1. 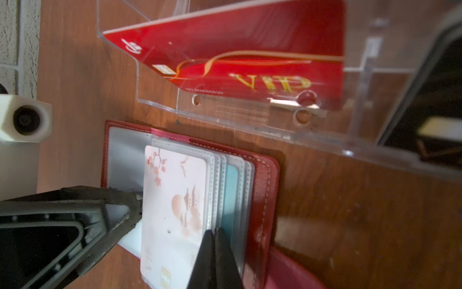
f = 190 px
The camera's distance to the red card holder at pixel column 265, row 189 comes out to 97 mm.
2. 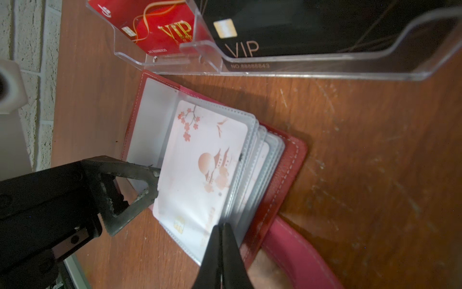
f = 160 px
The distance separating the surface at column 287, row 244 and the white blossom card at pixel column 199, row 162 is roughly 63 mm.
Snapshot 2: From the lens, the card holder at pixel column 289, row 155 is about 87 mm away.
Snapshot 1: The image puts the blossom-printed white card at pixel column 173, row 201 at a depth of 108 mm.
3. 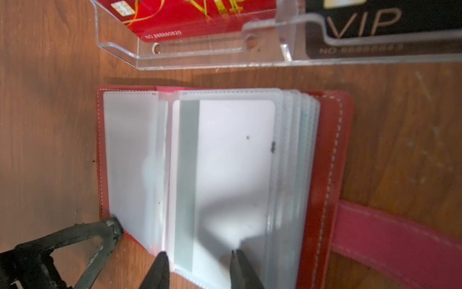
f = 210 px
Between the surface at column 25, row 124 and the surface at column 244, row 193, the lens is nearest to the surface at column 244, row 193.
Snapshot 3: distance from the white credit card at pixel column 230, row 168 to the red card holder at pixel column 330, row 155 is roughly 40 mm
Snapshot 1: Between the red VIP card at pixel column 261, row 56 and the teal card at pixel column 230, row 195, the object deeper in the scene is the teal card.
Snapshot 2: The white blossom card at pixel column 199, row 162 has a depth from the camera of 100 mm.
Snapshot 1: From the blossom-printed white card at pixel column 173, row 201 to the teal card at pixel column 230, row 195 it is 36 mm.
